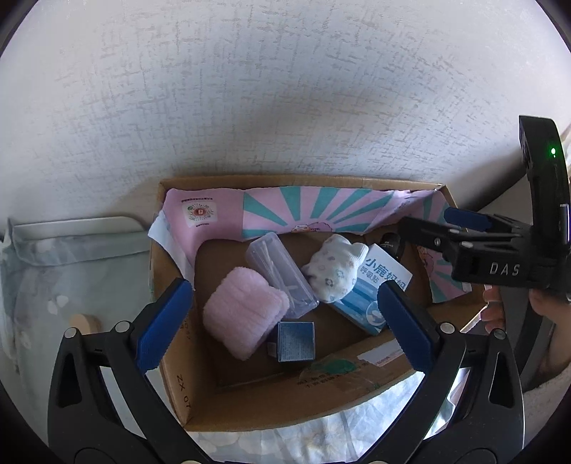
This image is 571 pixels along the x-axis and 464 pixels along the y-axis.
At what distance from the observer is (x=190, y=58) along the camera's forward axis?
3.14 inches

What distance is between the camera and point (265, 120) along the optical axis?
0.130m

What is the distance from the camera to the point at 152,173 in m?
0.143

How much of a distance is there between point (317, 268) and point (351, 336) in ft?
0.307

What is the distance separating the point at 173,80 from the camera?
8.8 centimetres

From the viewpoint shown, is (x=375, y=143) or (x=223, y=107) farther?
(x=375, y=143)

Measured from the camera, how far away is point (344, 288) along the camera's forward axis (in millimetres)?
179

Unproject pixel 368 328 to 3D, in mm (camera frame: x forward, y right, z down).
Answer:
(191, 84, 103)

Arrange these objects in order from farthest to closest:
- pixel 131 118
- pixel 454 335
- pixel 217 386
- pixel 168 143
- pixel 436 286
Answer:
1. pixel 436 286
2. pixel 217 386
3. pixel 168 143
4. pixel 131 118
5. pixel 454 335

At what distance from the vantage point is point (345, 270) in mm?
181

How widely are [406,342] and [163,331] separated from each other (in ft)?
0.336

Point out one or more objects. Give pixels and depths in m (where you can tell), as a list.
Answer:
- pink fluffy cloth (243, 321): 0.158 m
- clear plastic case (282, 275)
- cardboard box (200, 407)
- small blue carton (296, 341)
- white patterned sock (335, 271): 0.182 m
- pink-and-teal striped liner (314, 214): 0.213 m

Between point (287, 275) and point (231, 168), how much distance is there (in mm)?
97

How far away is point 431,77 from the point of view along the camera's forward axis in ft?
0.336

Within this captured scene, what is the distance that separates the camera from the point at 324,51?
0.090 meters

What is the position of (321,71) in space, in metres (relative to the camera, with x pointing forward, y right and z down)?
(0.102, 0.021, -0.087)

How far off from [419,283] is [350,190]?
17.7 centimetres

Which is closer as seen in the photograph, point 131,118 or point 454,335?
point 454,335
